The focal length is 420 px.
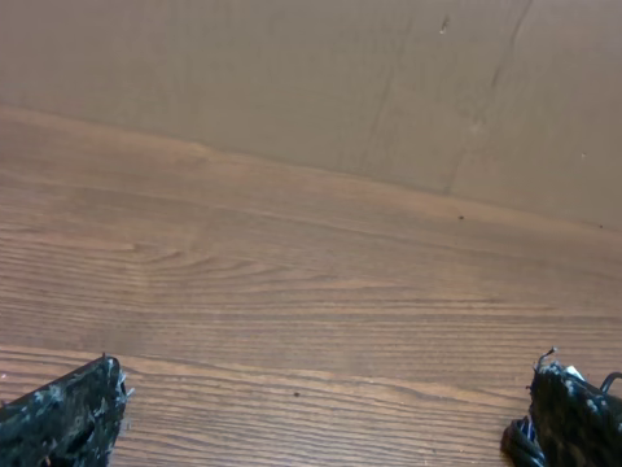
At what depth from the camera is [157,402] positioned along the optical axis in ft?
0.857

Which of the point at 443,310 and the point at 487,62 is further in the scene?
the point at 487,62

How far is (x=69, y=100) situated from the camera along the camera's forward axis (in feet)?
1.818

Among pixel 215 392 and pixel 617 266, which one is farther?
pixel 617 266

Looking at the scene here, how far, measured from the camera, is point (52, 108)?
55.8 centimetres

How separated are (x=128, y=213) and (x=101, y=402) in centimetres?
36.2

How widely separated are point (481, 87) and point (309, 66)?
244 mm

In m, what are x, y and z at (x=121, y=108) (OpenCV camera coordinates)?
(-0.248, -0.164, 0.563)

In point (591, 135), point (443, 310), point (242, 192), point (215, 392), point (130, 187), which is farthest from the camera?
point (591, 135)

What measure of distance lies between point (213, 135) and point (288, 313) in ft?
1.097

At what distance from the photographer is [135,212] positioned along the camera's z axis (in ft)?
1.385

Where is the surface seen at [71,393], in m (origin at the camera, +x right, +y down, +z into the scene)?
(-0.043, 0.029, 0.078)

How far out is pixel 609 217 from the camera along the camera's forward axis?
27.89 inches

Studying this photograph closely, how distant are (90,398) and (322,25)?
53.5 centimetres

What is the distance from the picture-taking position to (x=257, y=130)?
0.591 metres

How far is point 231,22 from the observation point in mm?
520

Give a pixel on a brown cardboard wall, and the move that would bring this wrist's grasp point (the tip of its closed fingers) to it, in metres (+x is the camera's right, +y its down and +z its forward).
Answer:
(306, 78), offset (-0.010, -0.240, 0.465)

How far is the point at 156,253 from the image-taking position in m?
0.378
